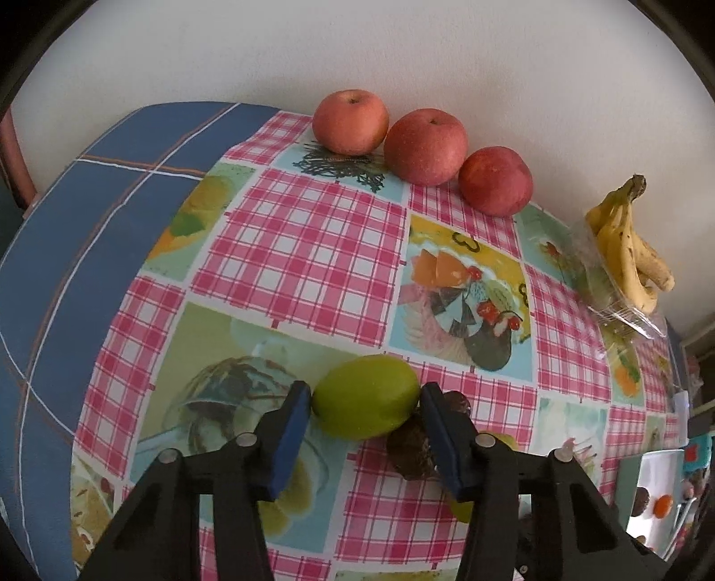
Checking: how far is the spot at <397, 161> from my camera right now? 22.9 centimeters.
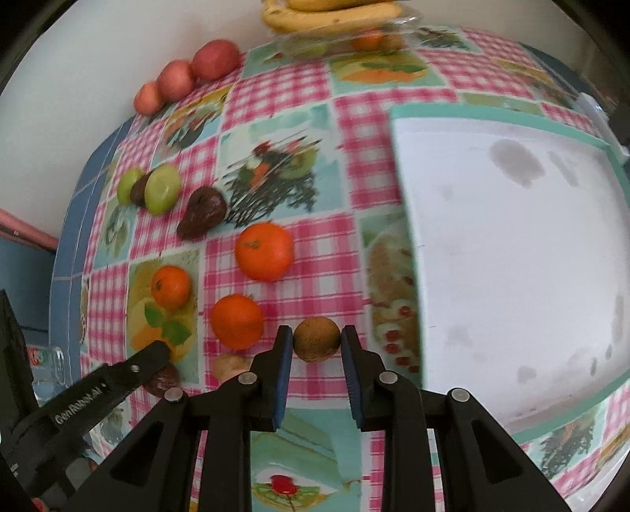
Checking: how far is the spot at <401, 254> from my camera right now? 14.9 centimeters.
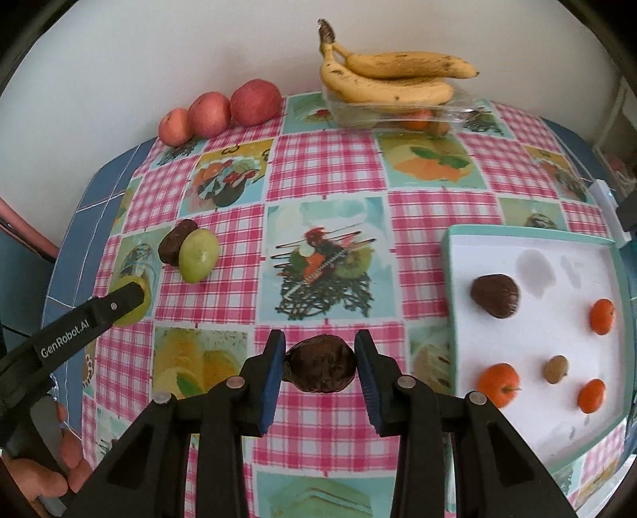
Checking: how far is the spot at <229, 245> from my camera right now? 23.7 centimeters.
